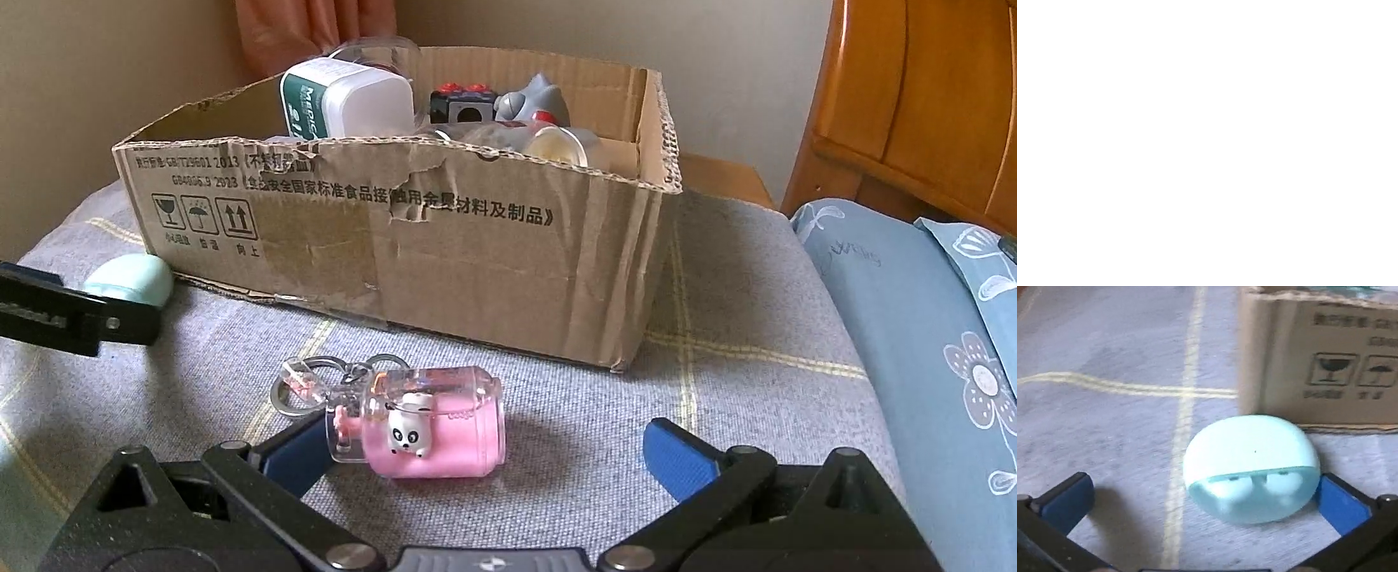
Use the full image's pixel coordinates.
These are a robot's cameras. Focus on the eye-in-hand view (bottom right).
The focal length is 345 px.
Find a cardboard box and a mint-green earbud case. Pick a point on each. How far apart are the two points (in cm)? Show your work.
Cardboard box: at (1393, 371), depth: about 14.0 cm
Mint-green earbud case: at (1251, 469), depth: about 12.8 cm
Difference across the image: about 7.8 cm
Depth difference = 14.0 - 12.8 = 1.2 cm
Distance = sqrt(difference across the image^2 + depth difference^2) = sqrt(7.8^2 + 1.2^2) = 7.9 cm
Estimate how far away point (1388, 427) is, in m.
0.168
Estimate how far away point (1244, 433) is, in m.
0.143
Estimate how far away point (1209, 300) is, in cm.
25.5
